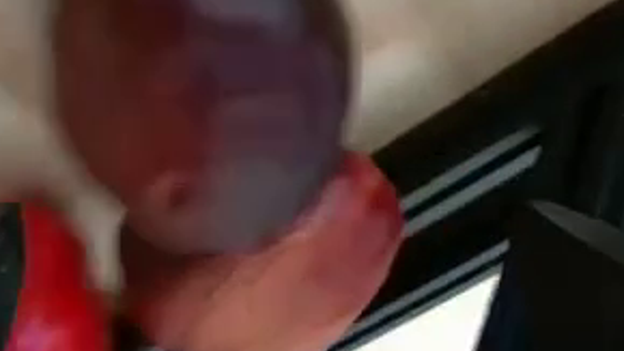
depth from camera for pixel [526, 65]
8.6 inches
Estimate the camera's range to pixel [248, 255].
6.3 inches
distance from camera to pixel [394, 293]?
10.3 inches
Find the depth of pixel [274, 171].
5.2 inches
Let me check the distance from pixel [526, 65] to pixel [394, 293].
3.7 inches
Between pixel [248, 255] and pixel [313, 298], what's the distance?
1.0 inches
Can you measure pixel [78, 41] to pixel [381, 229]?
3.6 inches
